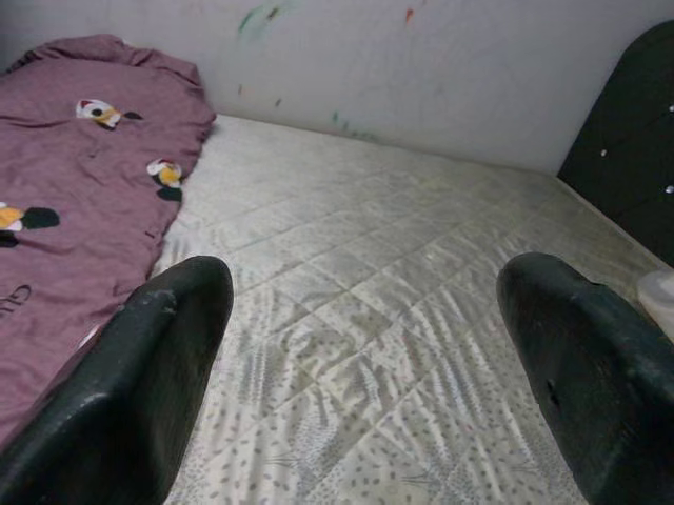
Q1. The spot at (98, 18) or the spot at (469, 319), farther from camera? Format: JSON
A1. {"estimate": "spot at (98, 18)"}

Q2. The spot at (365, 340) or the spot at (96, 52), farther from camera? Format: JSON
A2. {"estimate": "spot at (96, 52)"}

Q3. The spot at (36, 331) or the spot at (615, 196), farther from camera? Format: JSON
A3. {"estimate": "spot at (615, 196)"}

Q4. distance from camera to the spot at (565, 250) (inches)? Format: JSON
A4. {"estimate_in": 40.7}

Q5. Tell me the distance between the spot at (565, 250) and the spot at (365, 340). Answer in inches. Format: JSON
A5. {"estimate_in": 26.1}

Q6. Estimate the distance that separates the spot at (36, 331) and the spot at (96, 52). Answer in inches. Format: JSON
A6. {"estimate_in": 34.6}

